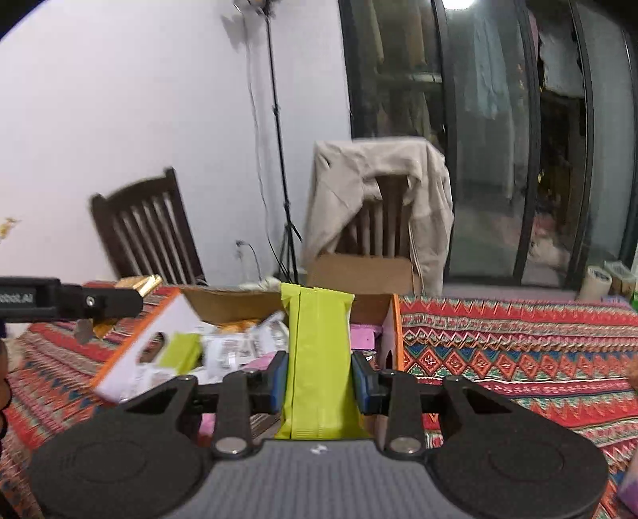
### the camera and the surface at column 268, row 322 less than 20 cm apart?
No

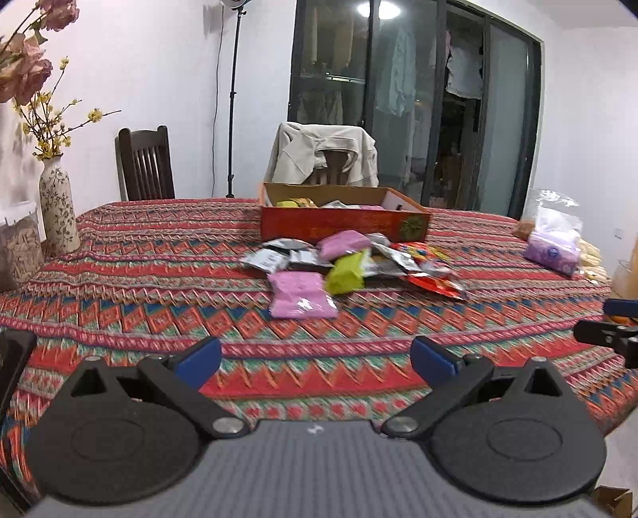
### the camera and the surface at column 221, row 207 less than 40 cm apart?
No

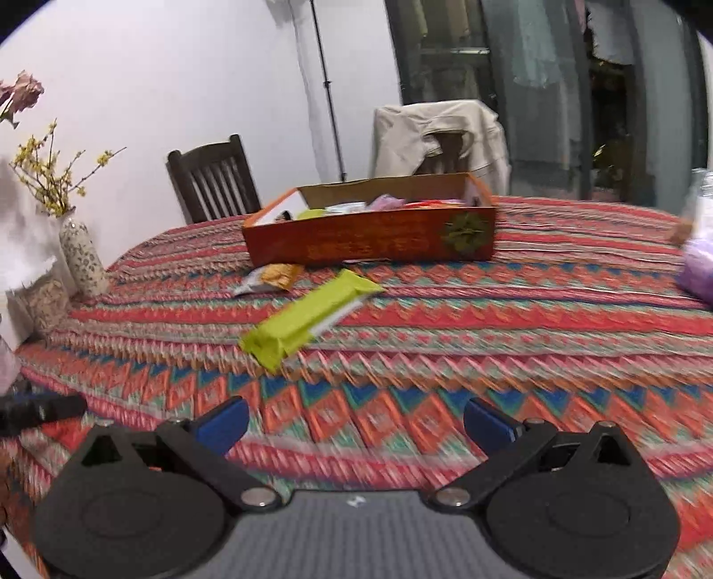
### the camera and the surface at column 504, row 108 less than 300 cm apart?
Yes

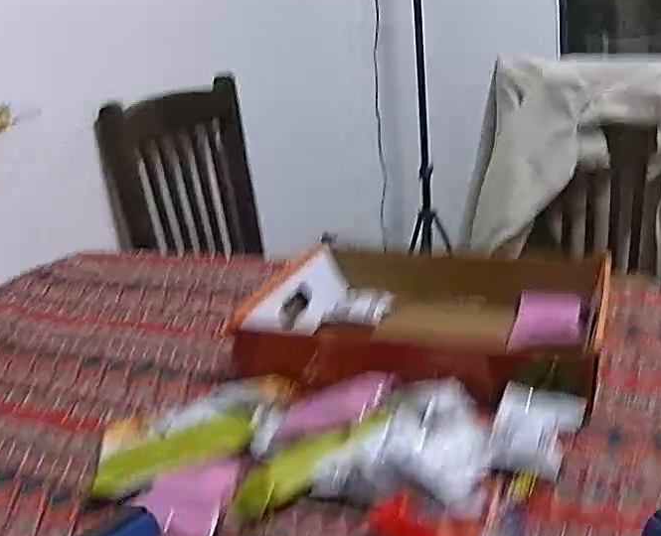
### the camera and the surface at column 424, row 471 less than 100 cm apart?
Yes

